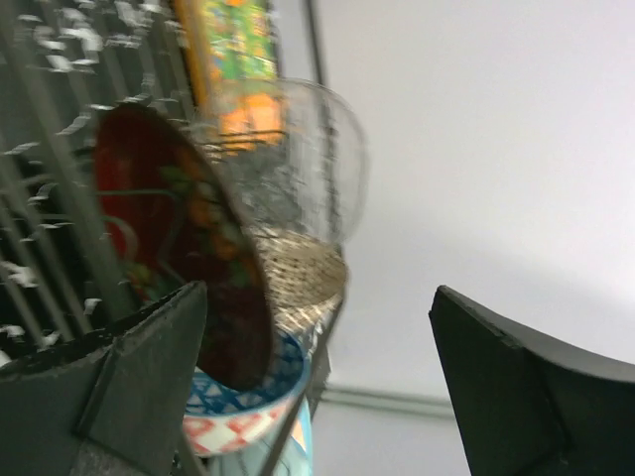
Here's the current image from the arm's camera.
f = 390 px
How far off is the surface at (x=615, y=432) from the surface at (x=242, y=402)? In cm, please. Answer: Roughly 17.9 cm in a straight line.
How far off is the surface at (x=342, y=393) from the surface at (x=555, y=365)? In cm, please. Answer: Roughly 72.5 cm in a straight line.
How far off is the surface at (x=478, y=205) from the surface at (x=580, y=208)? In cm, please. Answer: Roughly 12.2 cm in a straight line.
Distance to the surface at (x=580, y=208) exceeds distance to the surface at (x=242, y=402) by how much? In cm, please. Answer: The surface at (x=580, y=208) is 28.4 cm farther back.
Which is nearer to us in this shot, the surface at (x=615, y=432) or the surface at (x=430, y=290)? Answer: The surface at (x=615, y=432), by the look of it.
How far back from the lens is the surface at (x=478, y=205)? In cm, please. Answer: Looks like 52.7 cm.
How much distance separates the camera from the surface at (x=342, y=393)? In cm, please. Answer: About 74.5 cm.
